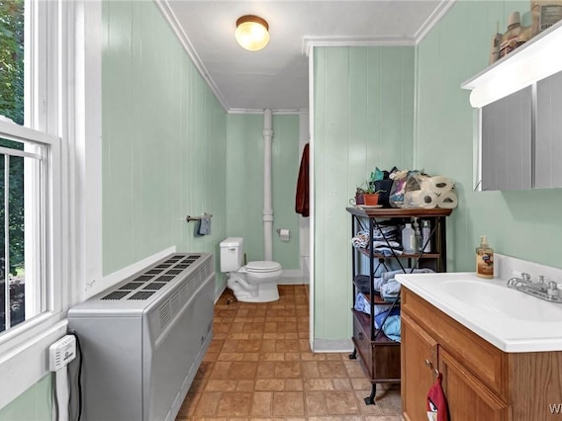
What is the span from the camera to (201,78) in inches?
108

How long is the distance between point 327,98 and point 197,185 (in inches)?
53.7

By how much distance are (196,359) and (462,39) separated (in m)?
2.43

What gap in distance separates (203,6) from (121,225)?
1472mm

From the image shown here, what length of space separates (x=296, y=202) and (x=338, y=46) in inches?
78.0

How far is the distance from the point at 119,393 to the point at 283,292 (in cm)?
276

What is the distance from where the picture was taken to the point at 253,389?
1.81 meters

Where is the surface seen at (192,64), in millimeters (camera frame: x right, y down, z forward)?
(-748, -1241, 2467)

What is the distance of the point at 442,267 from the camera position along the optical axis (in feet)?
5.70

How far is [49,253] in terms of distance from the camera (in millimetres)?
1038

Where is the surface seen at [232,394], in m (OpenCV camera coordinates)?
(-0.30, 1.13, 1.77)

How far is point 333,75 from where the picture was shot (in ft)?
7.41

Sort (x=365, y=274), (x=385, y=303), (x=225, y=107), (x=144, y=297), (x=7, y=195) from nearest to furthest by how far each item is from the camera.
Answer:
1. (x=7, y=195)
2. (x=144, y=297)
3. (x=385, y=303)
4. (x=365, y=274)
5. (x=225, y=107)

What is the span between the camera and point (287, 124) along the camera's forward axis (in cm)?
401

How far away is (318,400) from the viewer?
1.70 meters

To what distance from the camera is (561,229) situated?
40.5 inches

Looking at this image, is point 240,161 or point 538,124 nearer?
point 538,124

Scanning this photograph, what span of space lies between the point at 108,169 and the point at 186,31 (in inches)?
54.7

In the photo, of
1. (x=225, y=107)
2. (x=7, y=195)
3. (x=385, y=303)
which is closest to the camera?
(x=7, y=195)

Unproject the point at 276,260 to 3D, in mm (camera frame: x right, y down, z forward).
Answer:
(-56, 709, 4072)

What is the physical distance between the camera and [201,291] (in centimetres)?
173

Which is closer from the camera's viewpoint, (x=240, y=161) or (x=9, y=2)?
(x=9, y=2)

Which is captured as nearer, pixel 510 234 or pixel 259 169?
pixel 510 234
